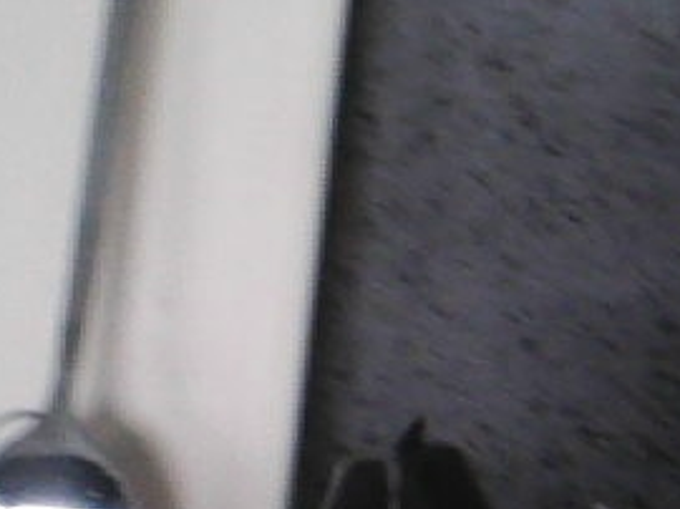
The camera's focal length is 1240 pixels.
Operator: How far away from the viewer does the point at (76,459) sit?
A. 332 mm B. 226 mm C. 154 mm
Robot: B. 226 mm
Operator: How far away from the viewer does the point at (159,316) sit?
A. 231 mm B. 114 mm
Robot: A. 231 mm
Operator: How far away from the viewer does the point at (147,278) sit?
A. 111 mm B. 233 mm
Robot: B. 233 mm
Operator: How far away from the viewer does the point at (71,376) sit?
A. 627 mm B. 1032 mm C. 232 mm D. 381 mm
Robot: C. 232 mm
